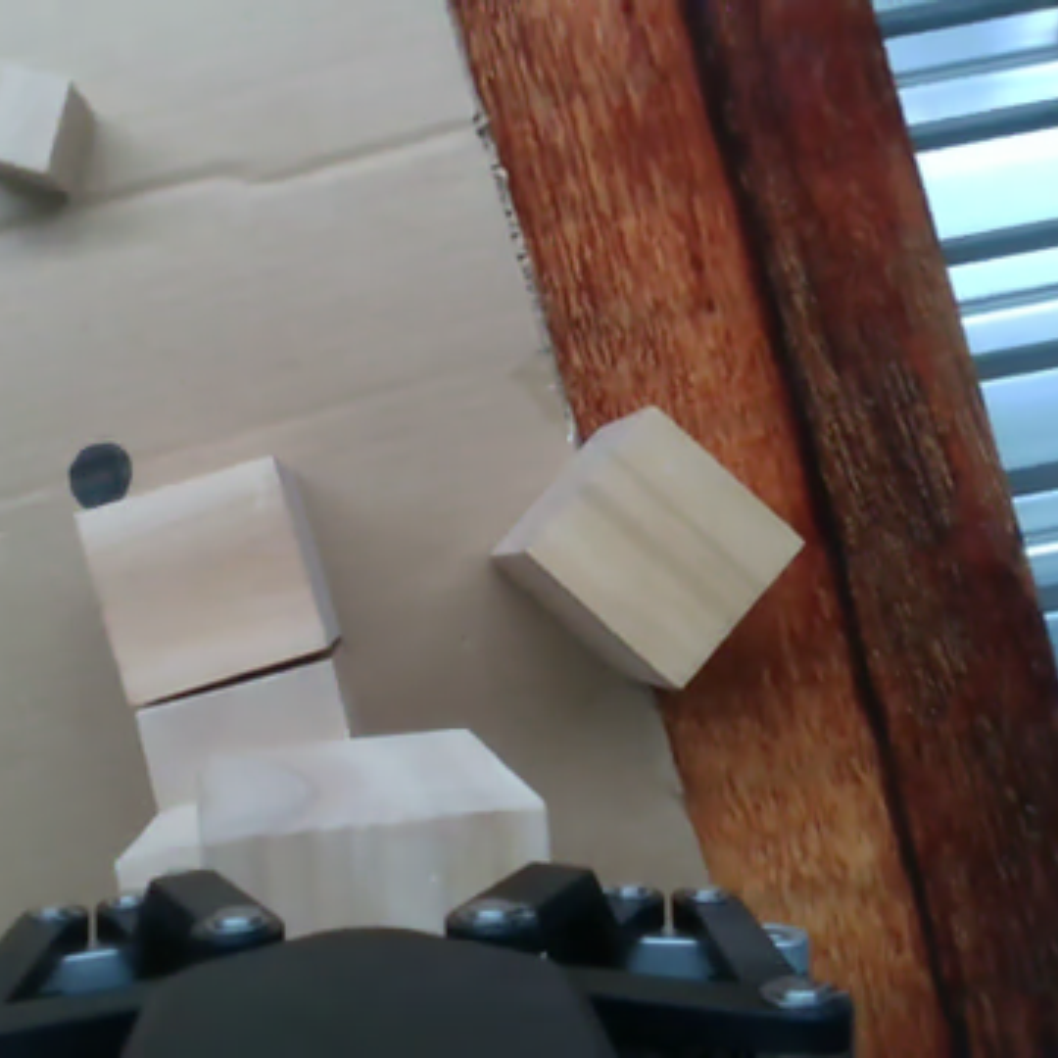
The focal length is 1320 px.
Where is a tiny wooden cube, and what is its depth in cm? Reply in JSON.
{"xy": [22, 133], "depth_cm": 41.4}
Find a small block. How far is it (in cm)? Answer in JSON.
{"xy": [198, 548], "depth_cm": 38.1}
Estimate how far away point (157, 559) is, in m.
0.38
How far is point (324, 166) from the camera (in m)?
0.44
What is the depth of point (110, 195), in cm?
44.4
